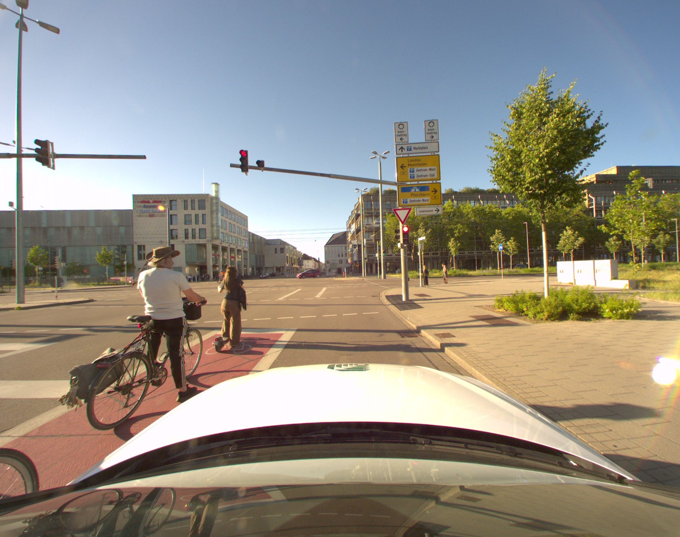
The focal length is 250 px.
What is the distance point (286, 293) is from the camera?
16082 millimetres

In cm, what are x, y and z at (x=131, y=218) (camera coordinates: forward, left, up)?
(6052, 5084, 1142)

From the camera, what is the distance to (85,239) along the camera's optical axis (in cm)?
5960

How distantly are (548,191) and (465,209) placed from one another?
176 ft

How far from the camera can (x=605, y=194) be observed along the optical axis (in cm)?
7018

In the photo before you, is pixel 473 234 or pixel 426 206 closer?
pixel 426 206

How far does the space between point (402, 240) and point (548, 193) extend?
2129 inches

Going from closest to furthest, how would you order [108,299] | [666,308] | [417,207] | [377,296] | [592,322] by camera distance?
1. [592,322]
2. [666,308]
3. [417,207]
4. [377,296]
5. [108,299]

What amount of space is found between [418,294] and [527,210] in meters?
6.78

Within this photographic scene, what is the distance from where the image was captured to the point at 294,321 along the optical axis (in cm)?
742

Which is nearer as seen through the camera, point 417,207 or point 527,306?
point 527,306

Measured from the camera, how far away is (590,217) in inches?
2380

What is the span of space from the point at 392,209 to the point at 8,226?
302 feet

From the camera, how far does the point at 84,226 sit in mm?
59582

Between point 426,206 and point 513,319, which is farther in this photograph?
point 426,206

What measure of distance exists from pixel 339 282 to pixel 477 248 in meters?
57.4

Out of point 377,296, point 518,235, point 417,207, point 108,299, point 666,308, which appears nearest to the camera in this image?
point 666,308

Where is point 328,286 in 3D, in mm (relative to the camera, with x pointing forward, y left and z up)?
(21415, 1370, -1600)

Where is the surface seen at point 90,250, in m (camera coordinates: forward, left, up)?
(59.52, 59.37, 3.74)

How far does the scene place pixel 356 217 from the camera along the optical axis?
67324 millimetres

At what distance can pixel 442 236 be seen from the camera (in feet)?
222

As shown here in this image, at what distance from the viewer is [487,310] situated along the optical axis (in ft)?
25.1

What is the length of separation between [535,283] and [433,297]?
942 centimetres
